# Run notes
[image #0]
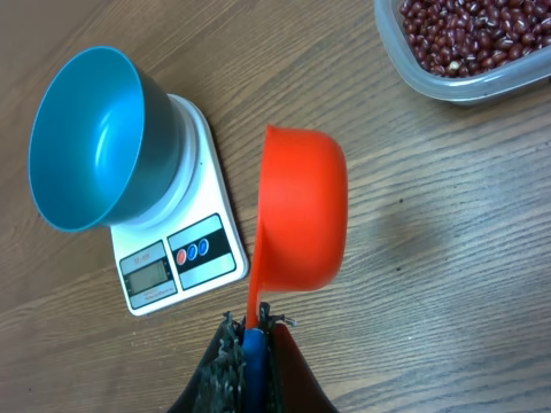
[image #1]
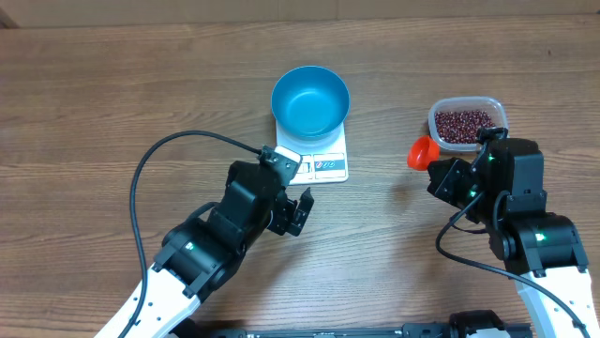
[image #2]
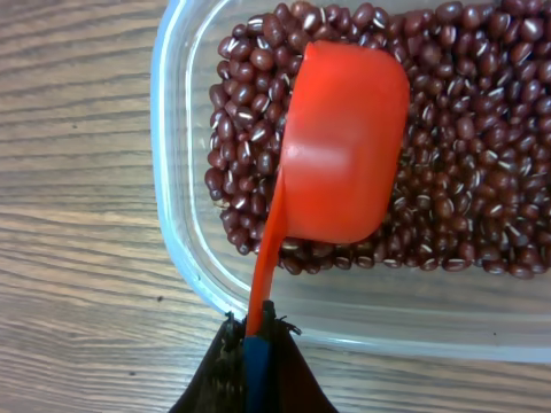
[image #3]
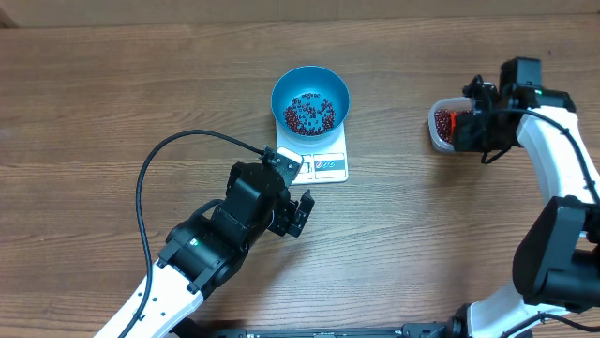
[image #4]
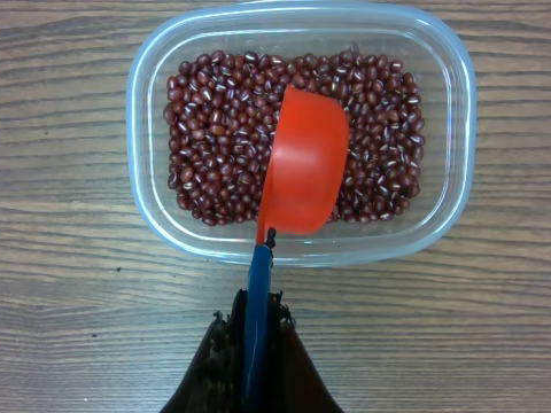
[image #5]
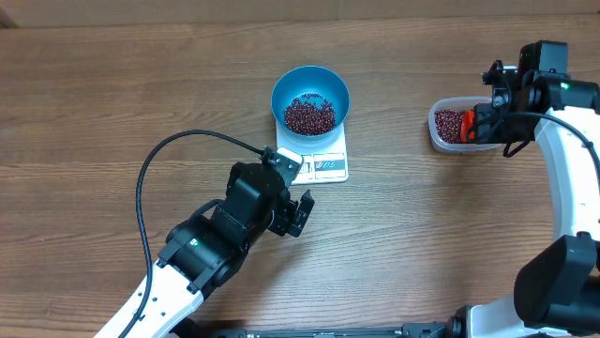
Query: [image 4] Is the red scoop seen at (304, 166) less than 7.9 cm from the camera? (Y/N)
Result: N
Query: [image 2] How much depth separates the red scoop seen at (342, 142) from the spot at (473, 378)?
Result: Approximately 8.2 cm
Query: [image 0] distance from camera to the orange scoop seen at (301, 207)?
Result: Approximately 10.2 cm
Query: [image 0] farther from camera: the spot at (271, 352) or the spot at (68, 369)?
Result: The spot at (68, 369)
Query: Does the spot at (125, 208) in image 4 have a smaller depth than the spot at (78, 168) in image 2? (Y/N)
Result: N
